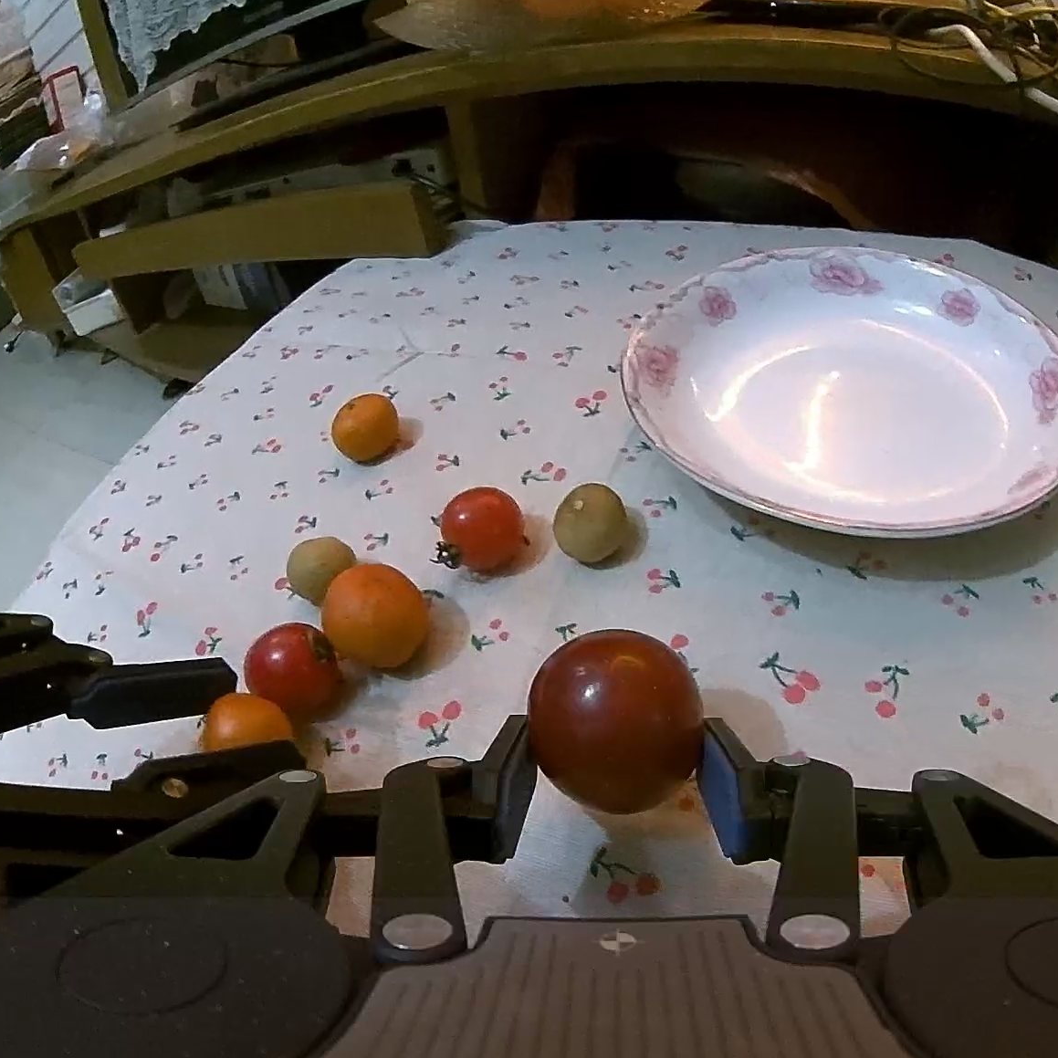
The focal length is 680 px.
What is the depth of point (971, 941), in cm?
5.0
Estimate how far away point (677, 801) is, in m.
0.173
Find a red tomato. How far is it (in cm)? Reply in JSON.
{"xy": [291, 666], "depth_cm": 19.3}
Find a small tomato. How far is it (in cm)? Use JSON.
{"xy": [479, 528], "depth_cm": 22.3}
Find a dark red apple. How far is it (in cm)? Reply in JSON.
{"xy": [618, 720], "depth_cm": 12.2}
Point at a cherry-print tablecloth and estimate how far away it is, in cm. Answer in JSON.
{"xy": [936, 658], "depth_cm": 18.6}
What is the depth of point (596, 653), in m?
0.129
